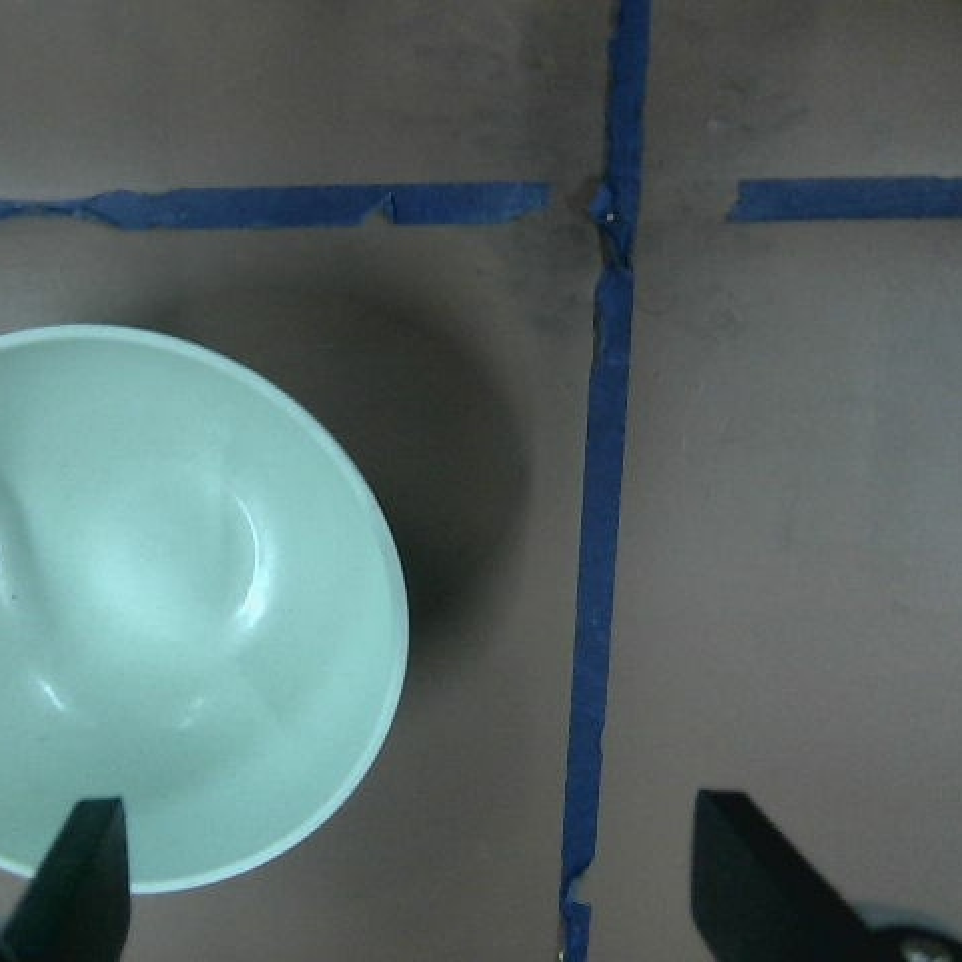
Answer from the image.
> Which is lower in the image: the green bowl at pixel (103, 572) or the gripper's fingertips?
the gripper's fingertips
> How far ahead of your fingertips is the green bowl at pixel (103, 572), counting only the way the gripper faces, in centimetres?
10
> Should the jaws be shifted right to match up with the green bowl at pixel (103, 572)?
no
